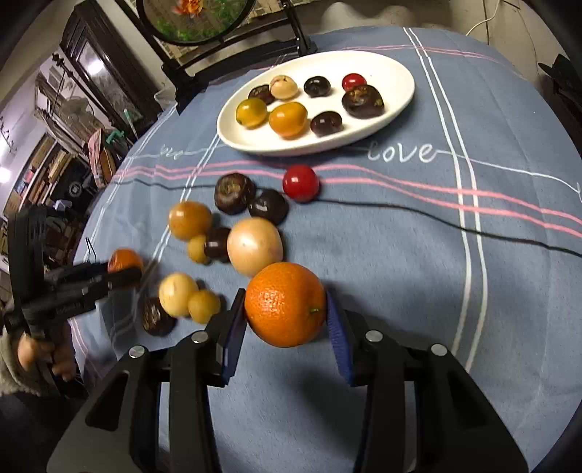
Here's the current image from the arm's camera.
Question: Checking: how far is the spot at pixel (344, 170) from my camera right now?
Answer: 18.2 centimetres

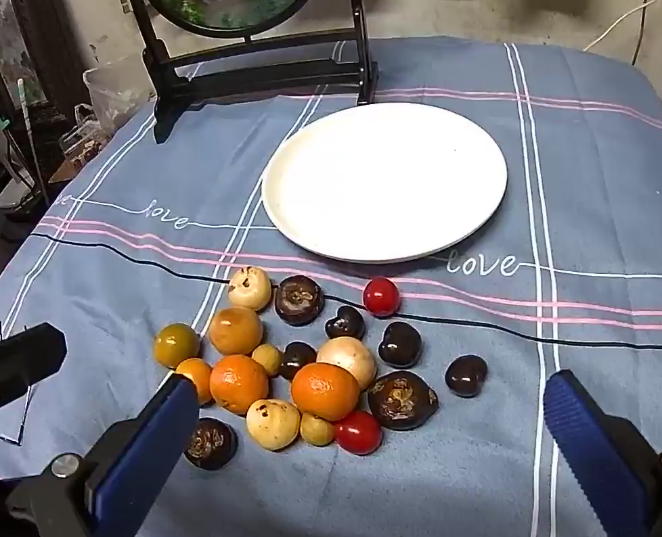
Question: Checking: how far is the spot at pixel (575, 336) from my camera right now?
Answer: 28.7 centimetres

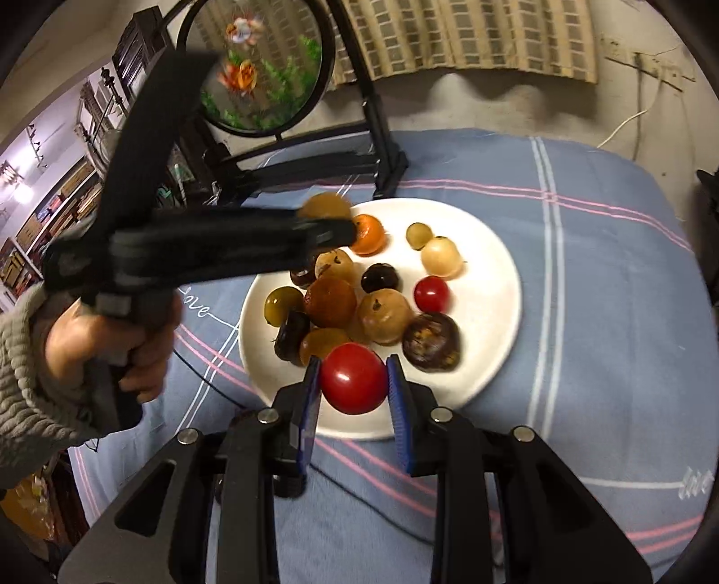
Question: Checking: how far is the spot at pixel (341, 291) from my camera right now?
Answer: 23.1 centimetres

